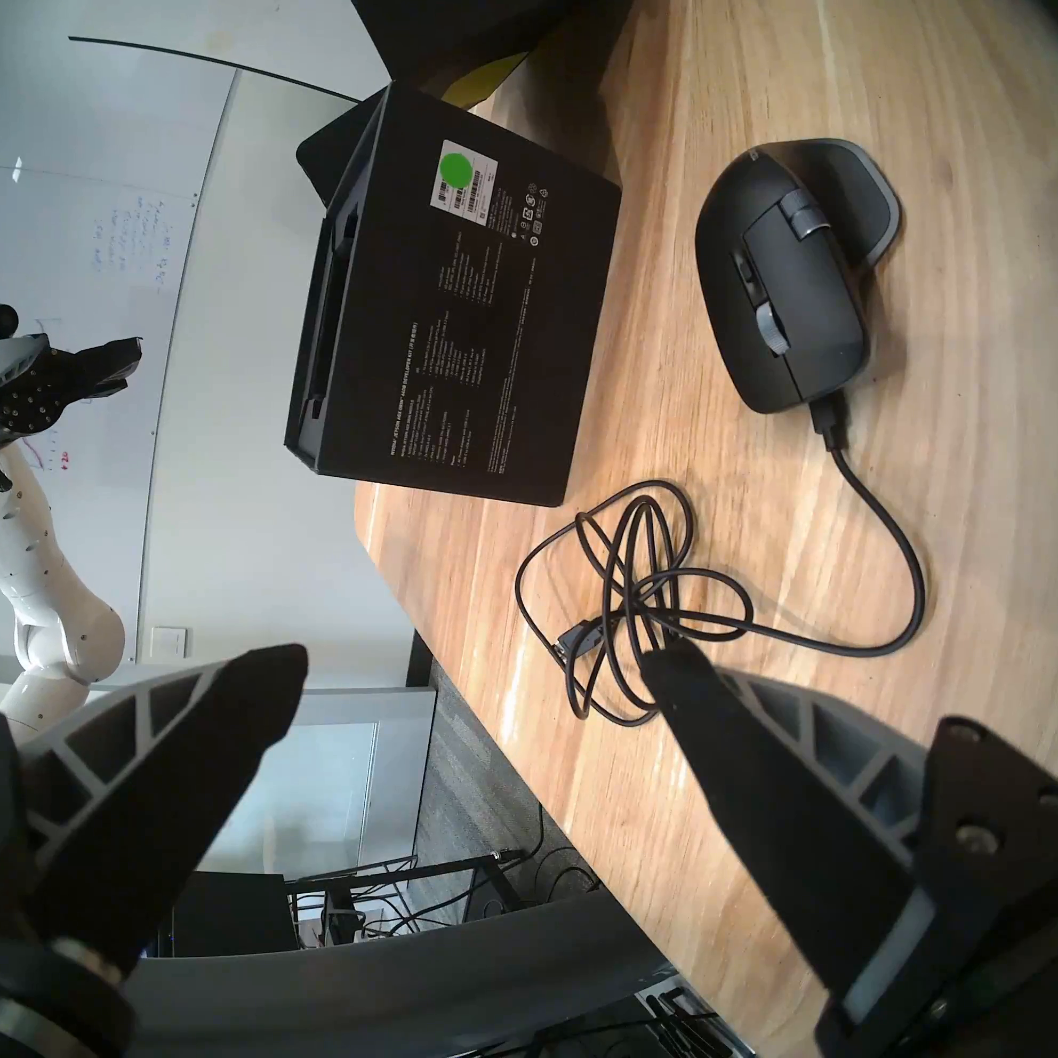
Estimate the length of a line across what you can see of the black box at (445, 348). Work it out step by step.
Real size ≈ 20.7 cm
Edge pixels: (419, 487), (488, 122)
Size in pixels = √((488 − 419)² + (487 − 122)²) = 371 px
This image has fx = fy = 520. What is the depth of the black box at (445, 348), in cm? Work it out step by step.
Depth = focal length × real size / size in pixels = 520 × 20.7 / 371 = 29.0 cm
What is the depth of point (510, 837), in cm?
165.5
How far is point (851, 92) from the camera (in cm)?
16.9
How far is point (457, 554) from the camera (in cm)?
47.0
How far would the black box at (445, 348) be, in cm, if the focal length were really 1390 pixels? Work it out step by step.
Depth = focal length × real size / size in pixels = 1390 × 20.7 / 371 = 77.6 cm
